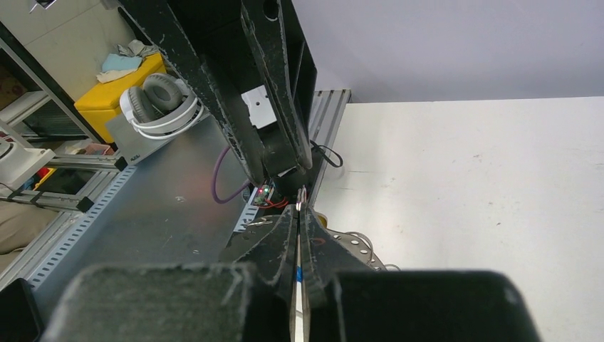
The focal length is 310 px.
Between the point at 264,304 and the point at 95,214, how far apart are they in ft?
2.461

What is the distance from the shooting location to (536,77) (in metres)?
0.595

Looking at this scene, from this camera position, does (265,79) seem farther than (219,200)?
No

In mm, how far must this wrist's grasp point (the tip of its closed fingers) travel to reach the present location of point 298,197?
369

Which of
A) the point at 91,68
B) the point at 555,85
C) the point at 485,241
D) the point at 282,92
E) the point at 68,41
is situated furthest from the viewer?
the point at 91,68

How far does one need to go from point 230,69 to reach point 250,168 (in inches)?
2.50

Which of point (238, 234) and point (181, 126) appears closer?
point (238, 234)

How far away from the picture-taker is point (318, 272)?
0.228 ft

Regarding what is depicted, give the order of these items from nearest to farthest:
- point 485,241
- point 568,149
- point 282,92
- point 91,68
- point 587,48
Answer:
1. point 282,92
2. point 485,241
3. point 568,149
4. point 587,48
5. point 91,68

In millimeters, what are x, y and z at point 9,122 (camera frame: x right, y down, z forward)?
(-1977, -346, 2057)

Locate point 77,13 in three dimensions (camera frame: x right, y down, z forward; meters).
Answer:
(-1.618, -1.155, 2.192)

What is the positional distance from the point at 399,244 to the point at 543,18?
0.468 metres

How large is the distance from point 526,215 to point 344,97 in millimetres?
436

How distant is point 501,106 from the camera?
1.894 ft

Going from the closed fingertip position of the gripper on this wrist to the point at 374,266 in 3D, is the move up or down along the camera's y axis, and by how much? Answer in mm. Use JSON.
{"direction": "down", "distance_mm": 109}

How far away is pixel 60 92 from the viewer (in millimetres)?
2198

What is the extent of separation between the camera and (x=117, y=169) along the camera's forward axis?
0.734 meters

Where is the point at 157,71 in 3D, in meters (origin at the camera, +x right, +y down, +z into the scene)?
(-1.121, -0.789, 2.364)

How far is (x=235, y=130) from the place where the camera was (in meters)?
0.167

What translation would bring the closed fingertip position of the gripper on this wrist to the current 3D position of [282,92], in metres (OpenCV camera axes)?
(-0.009, -0.059, 0.009)

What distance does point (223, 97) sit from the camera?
6.37 inches

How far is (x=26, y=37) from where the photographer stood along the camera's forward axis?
1.963m

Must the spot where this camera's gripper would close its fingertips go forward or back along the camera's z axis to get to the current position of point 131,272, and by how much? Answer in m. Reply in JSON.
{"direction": "back", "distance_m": 0.116}

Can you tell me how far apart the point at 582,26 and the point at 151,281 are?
0.737 meters

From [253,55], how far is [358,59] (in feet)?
1.883

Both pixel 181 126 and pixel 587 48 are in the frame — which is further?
pixel 181 126

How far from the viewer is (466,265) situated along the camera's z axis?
39.4cm
